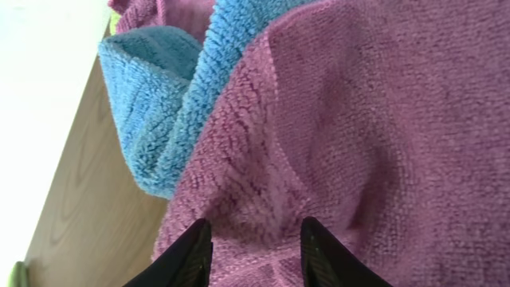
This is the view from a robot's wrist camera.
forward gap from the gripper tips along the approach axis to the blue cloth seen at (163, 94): 5 cm.
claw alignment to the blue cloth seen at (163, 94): 4 cm to the left / 4 cm up.
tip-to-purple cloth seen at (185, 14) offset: 6 cm to the left / 8 cm up / 16 cm forward.
